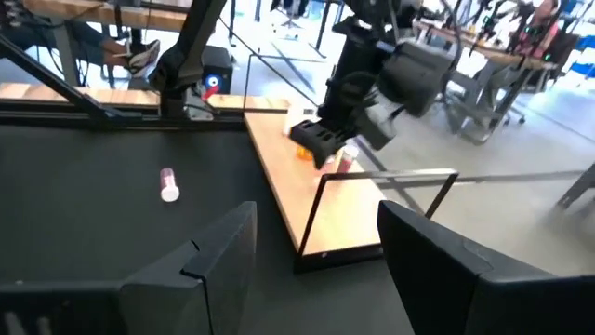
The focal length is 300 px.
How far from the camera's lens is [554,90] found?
424.9 centimetres

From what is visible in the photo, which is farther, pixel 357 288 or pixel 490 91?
pixel 490 91

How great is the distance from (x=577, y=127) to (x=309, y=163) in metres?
4.909

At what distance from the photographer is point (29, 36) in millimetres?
1512

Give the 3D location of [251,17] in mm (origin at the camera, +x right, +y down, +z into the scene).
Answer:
(-643, -2179, 4448)

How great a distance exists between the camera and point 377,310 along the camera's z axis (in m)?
0.411

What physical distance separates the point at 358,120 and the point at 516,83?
350.2 cm

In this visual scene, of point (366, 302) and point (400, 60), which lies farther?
point (366, 302)

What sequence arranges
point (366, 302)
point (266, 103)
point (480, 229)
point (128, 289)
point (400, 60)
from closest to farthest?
point (128, 289), point (400, 60), point (366, 302), point (266, 103), point (480, 229)

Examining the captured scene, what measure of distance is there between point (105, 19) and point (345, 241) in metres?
1.514

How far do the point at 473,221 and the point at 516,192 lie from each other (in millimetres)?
727

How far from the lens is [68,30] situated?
53.33 inches

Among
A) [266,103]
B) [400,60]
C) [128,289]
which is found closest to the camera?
[128,289]

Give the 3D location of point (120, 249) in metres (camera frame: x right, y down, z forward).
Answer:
(-0.234, 0.113, 0.403)

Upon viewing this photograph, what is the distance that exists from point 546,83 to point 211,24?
14.120 ft

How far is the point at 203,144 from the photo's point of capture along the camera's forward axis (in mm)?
644

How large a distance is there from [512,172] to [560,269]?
113.5 centimetres

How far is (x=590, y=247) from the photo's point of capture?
6.591 ft

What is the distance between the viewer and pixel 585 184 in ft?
7.521

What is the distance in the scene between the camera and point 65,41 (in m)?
1.368

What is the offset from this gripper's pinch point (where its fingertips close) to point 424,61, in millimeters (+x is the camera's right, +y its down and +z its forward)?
(133, -134, 227)

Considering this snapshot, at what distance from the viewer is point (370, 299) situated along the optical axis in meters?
0.422

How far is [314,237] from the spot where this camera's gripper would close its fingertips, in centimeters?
33.9

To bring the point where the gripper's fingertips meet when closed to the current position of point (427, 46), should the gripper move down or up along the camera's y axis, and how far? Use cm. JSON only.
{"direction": "up", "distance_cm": 15.9}

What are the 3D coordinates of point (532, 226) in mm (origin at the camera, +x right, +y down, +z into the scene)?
(1652, 426, 2092)

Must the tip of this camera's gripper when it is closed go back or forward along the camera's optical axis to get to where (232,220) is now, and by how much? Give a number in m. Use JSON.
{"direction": "back", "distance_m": 0.020}

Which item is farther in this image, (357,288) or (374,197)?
(374,197)
